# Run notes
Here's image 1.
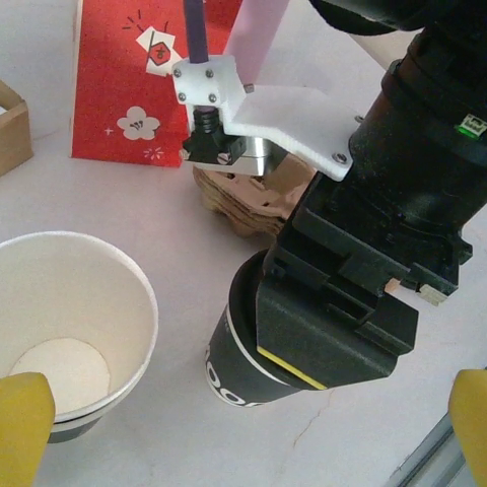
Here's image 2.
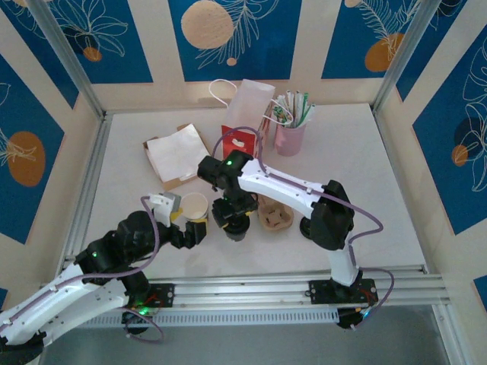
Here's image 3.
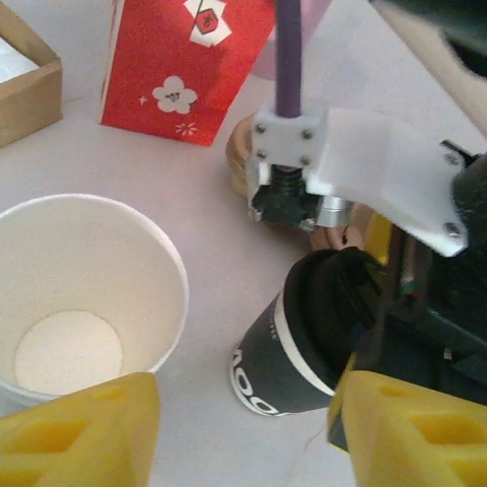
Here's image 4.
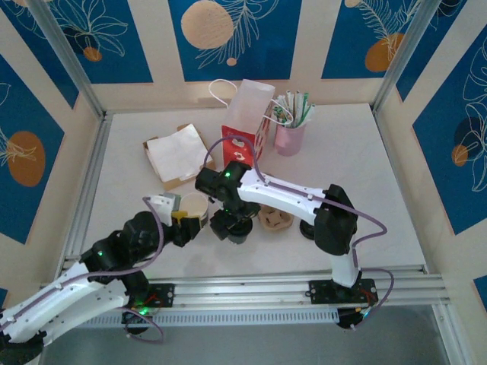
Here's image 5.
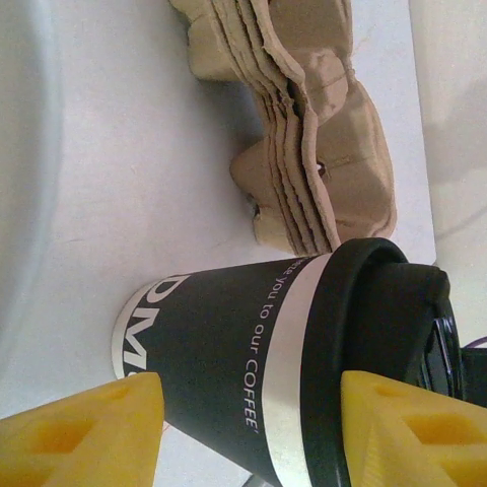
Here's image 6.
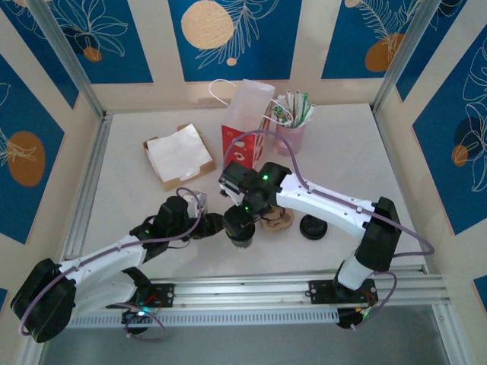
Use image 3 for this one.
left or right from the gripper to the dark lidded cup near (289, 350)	Right
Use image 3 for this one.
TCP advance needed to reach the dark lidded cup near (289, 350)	8 centimeters
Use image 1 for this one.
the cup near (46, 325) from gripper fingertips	21 centimeters
